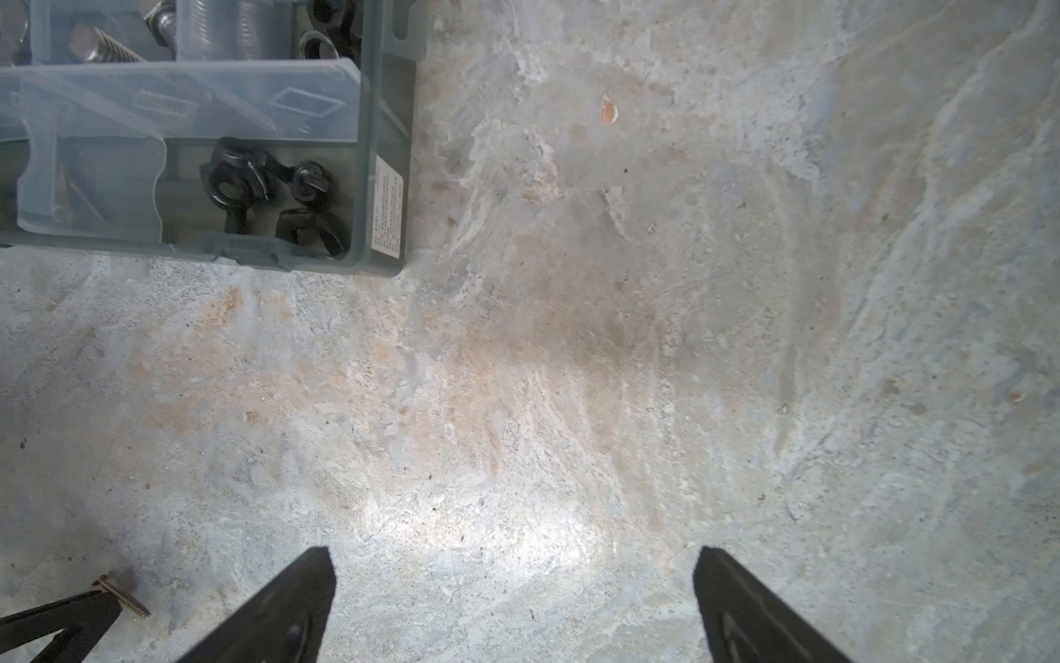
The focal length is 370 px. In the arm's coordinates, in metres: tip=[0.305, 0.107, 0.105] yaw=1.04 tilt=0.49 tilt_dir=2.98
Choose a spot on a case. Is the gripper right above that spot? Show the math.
Case: pixel (364, 173)
Going straight down, the gripper lands at: (543, 462)
Error right in the picture ~ -0.064 m
Error up in the picture ~ 0.117 m
Picture right, in the arm's axes = (cos(yaw), sin(yaw)) = (cos(1.04), sin(1.04)) = (0.506, 0.862)
Picture up, in the arm's axes = (-sin(yaw), cos(yaw)) = (-0.862, 0.506)
Move = error right * picture right + error up * picture up = -0.064 * (0.506, 0.862) + 0.117 * (-0.862, 0.506) = (-0.133, 0.004) m
Target = tip + move = (0.305, 0.107) + (-0.133, 0.004) = (0.172, 0.111) m
Length of the move = sqrt((-0.133)**2 + 0.004**2) = 0.133 m
Lined up (within 0.02 m)? 0.133 >= 0.02, so no
